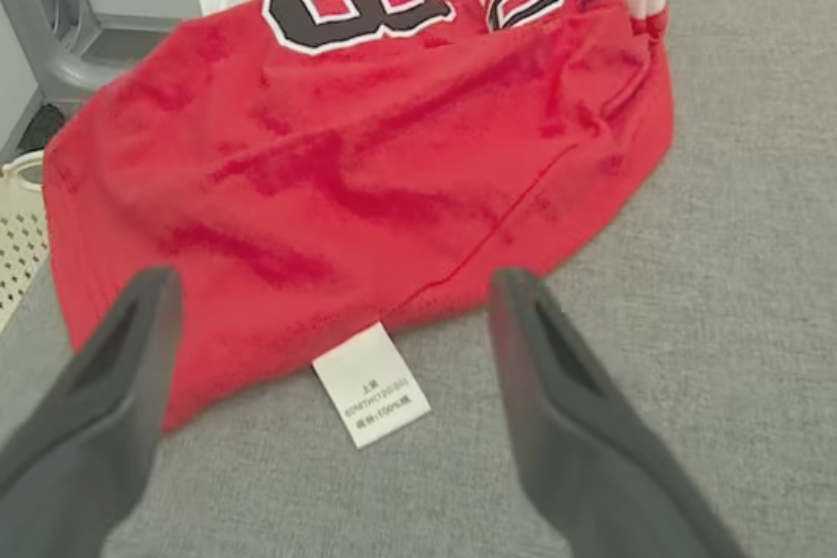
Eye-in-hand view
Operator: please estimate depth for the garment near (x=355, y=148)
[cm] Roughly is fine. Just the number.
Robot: 27
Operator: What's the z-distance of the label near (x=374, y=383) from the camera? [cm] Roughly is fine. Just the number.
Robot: 24
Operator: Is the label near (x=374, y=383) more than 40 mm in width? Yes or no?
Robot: no
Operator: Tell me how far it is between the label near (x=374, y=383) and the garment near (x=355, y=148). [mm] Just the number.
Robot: 81
